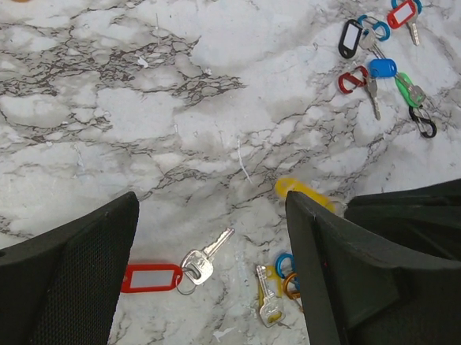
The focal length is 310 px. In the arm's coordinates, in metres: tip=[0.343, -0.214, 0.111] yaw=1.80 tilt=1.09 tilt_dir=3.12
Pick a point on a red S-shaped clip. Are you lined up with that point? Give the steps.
Red S-shaped clip: pixel (347, 76)
Spot straight below the gripper: (161, 203)
Gap right in the image ≈ 0.198 m
Gap up in the image ≈ 0.137 m
Image right, in the arm's axes = (cos(yaw), sin(yaw)) = (cos(1.80), sin(1.80)) = (-0.227, 0.974)
Image up, in the arm's axes = (-sin(yaw), cos(yaw)) = (-0.974, -0.227)
Move = gap right · image right + gap up · image up = 0.198 · (-0.227, 0.974) + 0.137 · (-0.974, -0.227) = (-0.178, 0.162) m
Target = tip + move = (0.343, -0.214) + (-0.178, 0.162) = (0.165, -0.052) m
Length of the move = √((-0.178)² + 0.162²) = 0.241 m
Lined up (within 0.02 m)? 0.241 ≥ 0.02, so no
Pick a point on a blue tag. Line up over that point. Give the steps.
Blue tag: pixel (383, 68)
Spot straight below the gripper: (161, 203)
Gap right in the image ≈ 0.252 m
Gap up in the image ≈ 0.155 m
Image right, in the arm's axes = (cos(yaw), sin(yaw)) = (cos(1.80), sin(1.80)) = (-0.227, 0.974)
Image up, in the arm's axes = (-sin(yaw), cos(yaw)) = (-0.974, -0.227)
Move = gap right · image right + gap up · image up = 0.252 · (-0.227, 0.974) + 0.155 · (-0.974, -0.227) = (-0.208, 0.210) m
Target = tip + move = (0.343, -0.214) + (-0.208, 0.210) = (0.135, -0.004) m
Length of the move = √((-0.208)² + 0.210²) = 0.296 m
Lined up before the move (within 0.02 m)? 0.296 ≥ 0.02, so no
